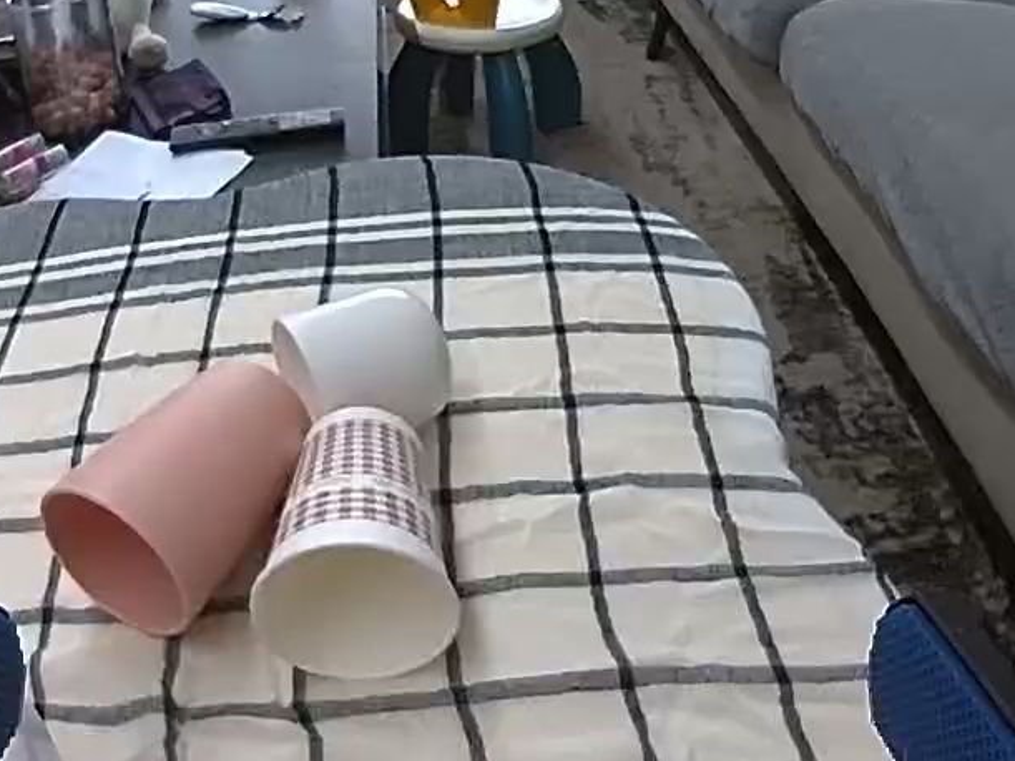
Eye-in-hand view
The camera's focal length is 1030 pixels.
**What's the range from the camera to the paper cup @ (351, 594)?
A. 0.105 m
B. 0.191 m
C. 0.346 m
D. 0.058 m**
C.

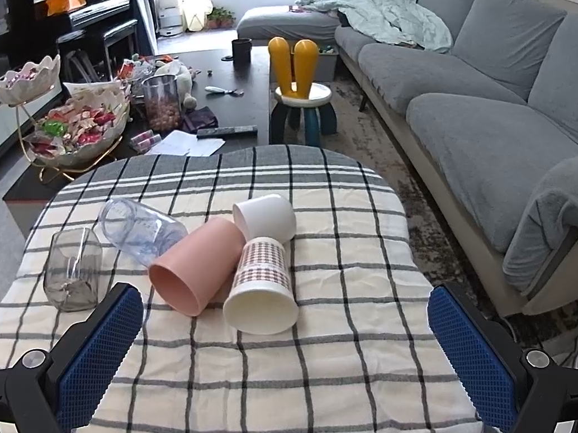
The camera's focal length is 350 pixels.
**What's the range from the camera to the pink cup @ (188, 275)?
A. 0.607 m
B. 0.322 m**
B.

